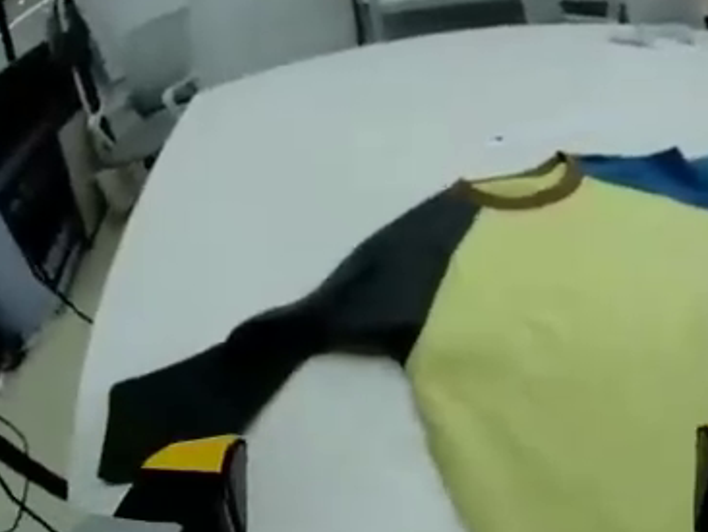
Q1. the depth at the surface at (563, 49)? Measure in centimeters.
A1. That's 70.4 cm.

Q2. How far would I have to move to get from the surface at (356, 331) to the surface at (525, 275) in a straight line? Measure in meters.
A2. 0.130 m or so.

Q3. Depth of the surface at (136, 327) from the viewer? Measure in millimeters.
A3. Roughly 342 mm.

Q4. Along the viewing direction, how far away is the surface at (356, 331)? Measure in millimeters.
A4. Estimated at 268 mm.

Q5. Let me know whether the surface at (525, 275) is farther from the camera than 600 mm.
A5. nope

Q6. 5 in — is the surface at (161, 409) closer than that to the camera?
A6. nope

